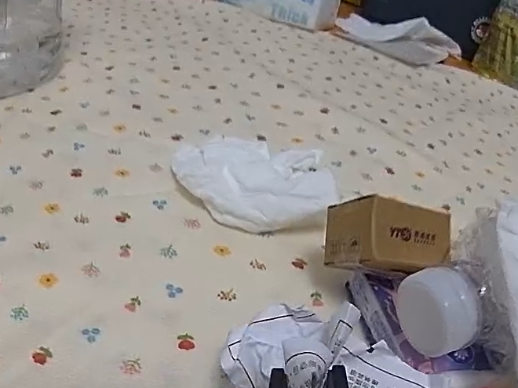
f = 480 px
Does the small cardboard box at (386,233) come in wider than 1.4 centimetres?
Yes
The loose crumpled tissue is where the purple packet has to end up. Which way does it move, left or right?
left
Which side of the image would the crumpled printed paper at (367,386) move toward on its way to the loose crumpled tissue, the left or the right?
left
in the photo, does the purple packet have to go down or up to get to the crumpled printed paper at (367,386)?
down
